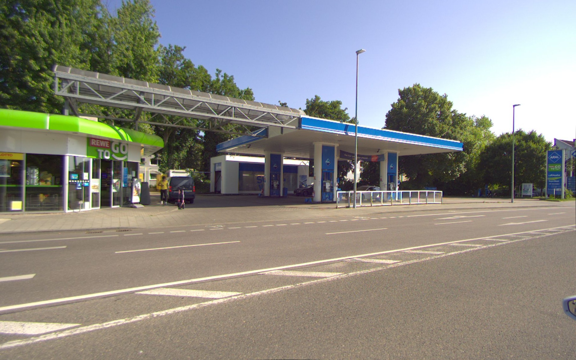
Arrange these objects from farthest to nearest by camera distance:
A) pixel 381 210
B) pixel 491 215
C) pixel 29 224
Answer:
pixel 381 210 > pixel 491 215 > pixel 29 224

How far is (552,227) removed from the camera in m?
10.9

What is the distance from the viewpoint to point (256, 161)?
3647 cm

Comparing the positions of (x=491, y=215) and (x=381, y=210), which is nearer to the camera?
(x=491, y=215)

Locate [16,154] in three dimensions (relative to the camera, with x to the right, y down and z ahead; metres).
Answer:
(-11.14, -1.06, 12.01)

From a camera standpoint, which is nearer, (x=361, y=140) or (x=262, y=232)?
(x=262, y=232)

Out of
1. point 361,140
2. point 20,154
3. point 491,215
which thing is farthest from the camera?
point 361,140

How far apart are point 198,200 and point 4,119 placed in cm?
1227

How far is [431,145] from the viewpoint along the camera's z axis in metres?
26.1

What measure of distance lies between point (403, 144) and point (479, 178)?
40274 mm

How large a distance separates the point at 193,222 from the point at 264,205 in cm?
709

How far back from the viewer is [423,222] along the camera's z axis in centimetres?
1212

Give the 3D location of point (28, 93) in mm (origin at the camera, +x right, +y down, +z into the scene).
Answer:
(-20107, -6563, 22697)

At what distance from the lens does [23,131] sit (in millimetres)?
12088

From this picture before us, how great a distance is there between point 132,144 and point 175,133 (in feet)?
97.1

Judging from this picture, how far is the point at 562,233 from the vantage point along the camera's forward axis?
31.2 ft

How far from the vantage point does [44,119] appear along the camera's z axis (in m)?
11.5

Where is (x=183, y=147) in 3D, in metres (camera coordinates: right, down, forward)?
(-14.83, -4.60, 40.90)

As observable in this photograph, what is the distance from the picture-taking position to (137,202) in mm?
16130

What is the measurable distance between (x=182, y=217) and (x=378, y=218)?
8.89 m

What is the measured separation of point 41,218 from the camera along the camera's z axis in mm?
11082

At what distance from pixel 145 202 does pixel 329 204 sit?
11.7 meters

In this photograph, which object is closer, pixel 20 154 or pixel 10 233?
pixel 10 233
